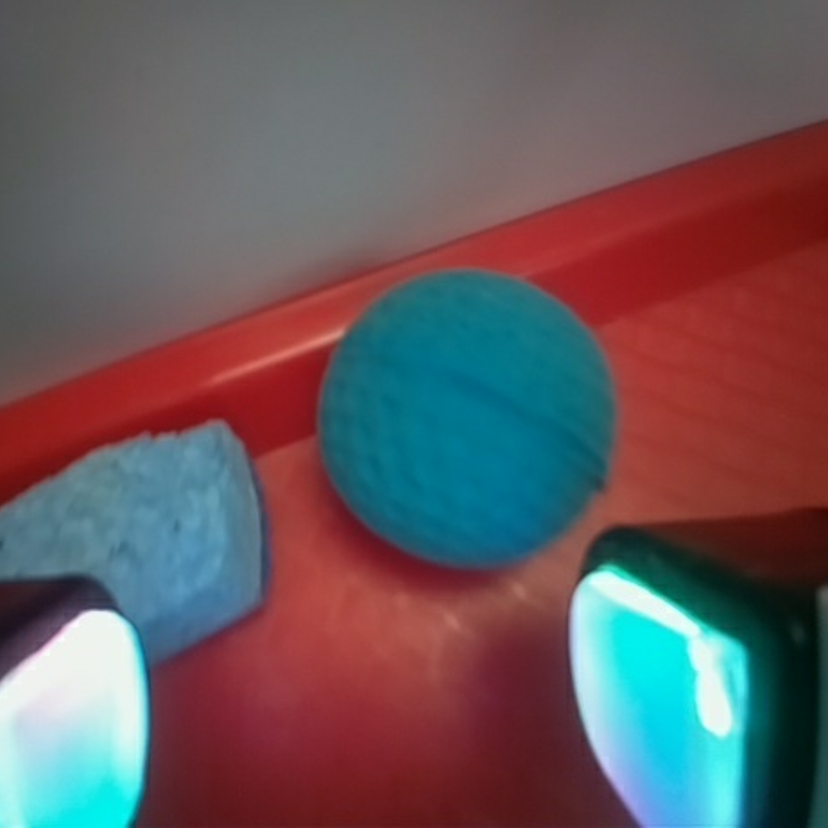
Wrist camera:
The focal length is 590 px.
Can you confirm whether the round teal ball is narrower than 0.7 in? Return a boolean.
False
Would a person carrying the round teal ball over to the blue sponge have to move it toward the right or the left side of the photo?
left
